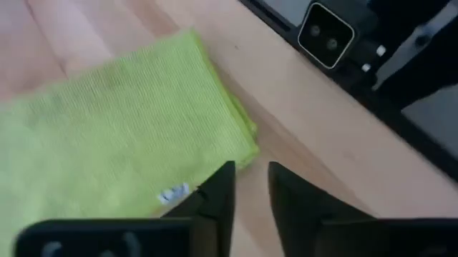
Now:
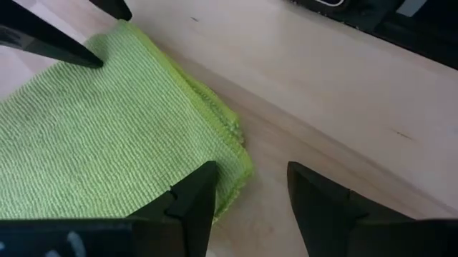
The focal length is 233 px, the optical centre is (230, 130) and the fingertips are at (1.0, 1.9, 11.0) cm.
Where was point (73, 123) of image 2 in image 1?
[142, 98]
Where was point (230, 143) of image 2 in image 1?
[249, 141]
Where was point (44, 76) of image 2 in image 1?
[126, 57]
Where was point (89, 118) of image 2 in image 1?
[154, 98]
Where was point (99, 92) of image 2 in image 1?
[163, 81]
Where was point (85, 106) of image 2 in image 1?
[152, 89]
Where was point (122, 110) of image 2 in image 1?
[178, 100]
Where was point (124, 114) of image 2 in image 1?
[179, 103]
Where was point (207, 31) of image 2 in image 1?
[243, 58]
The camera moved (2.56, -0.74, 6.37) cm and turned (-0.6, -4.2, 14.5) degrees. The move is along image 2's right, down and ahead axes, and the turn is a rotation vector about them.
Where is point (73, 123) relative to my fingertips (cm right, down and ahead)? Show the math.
In image 1: (142, 98)
Lens distortion: small
Without the rotation = (142, 98) rotated by (0.6, 4.2, -14.5) degrees = (155, 117)
Parallax in x = 155 − 73 = 82 px
Pixels from centre = 155 − 230 = -75 px
Depth = (focal length × move right − pixels from centre × move ahead) ÷ parallax = (233 × 2.56 − (-75) × 6.37) ÷ 82 = (596.48 − (-477.75)) ÷ 82 = 1074.23 ÷ 82 = 13.1 cm
Right of the camera = (x − centre x) × depth ÷ focal length = (73 − 230) × 13.1 ÷ 233 = -8.8 cm
Down from the camera = (y − centre y) × depth ÷ focal length = (123 − 130) × 13.1 ÷ 233 = -0.4 cm
Offset = (right, down, depth) − fingertips = (-8.8, -0.4, 13.1) − (1.0, 1.9, 11.0) = (-9.8, -2.3, 2.1) cm
Between the fingers? no
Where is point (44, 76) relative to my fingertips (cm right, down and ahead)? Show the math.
In image 1: (126, 57)
Lens distortion: small
Without the rotation = (126, 57) rotated by (0.6, 4.2, -14.5) degrees = (131, 82)
Parallax in x = 131 − 44 = 87 px
Pixels from centre = 131 − 230 = -99 px
Depth = (focal length × move right − pixels from centre × move ahead) ÷ parallax = (233 × 2.56 − (-99) × 6.37) ÷ 87 = (596.48 − (-630.63)) ÷ 87 = 1227.11 ÷ 87 = 14.1 cm
Right of the camera ≈ -11.5 cm
Down from the camera ≈ -3.4 cm
Offset = (right, down, depth) − fingertips = (-11.5, -3.4, 14.1) − (1.0, 1.9, 11.0) = (-12.5, -5.3, 3.1) cm
Between the fingers? no
